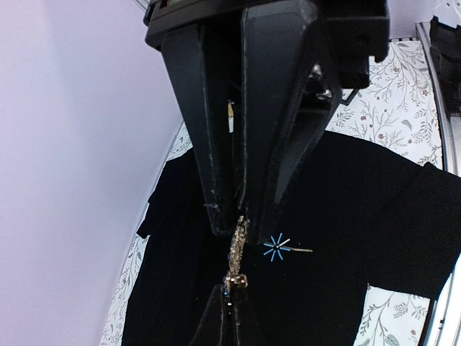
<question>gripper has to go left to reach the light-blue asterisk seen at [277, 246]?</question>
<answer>No</answer>
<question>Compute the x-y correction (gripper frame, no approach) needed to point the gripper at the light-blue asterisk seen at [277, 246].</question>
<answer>8.5 cm right, 21.2 cm down</answer>
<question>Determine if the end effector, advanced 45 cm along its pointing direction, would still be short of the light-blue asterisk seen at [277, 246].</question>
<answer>No</answer>
